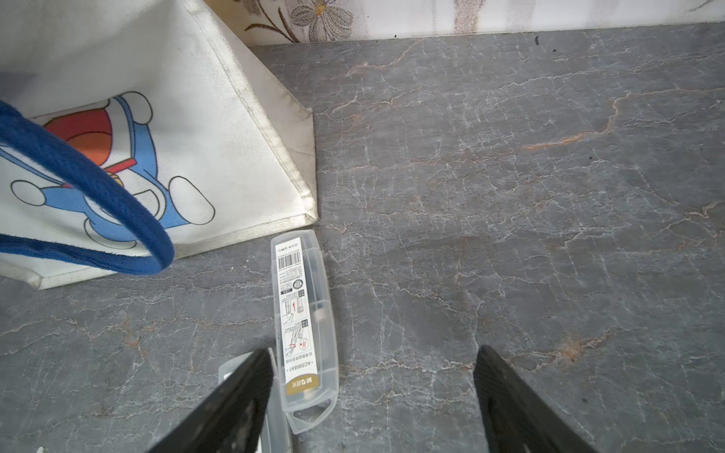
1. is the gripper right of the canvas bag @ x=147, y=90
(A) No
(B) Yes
(B) Yes
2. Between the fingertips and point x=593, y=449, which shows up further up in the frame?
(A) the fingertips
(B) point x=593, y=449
(A) the fingertips
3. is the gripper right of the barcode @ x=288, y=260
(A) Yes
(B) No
(A) Yes
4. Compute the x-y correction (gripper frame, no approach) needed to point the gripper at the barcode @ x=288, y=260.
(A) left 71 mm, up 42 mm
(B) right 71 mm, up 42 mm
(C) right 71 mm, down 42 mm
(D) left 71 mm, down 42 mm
(D) left 71 mm, down 42 mm
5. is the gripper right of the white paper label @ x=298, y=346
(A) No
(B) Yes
(B) Yes
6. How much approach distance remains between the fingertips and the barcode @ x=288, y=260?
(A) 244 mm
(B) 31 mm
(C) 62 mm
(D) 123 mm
(D) 123 mm
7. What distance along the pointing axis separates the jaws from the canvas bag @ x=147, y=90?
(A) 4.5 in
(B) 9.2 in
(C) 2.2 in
(A) 4.5 in
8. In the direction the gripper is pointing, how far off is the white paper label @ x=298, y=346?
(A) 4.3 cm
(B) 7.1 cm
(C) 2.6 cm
(B) 7.1 cm
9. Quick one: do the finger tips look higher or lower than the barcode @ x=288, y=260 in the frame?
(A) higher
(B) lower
(B) lower
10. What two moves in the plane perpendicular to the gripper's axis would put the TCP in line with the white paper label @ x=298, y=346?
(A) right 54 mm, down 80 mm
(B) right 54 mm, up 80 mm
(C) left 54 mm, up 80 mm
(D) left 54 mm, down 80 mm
(D) left 54 mm, down 80 mm
